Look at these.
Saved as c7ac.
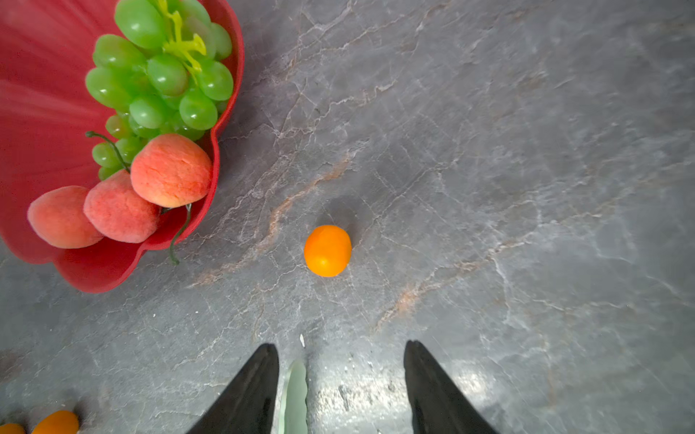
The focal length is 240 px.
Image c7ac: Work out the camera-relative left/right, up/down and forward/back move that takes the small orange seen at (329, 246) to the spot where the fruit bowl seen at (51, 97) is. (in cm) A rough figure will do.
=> 26 cm left; 12 cm up; 7 cm forward
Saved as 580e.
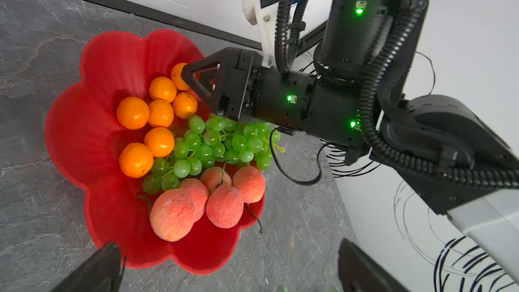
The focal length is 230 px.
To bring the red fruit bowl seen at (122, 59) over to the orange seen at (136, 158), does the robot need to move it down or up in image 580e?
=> down
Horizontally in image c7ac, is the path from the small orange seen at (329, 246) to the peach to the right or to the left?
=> left
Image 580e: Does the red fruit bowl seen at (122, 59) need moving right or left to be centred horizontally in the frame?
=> right
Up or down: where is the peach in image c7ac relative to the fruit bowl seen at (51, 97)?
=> down
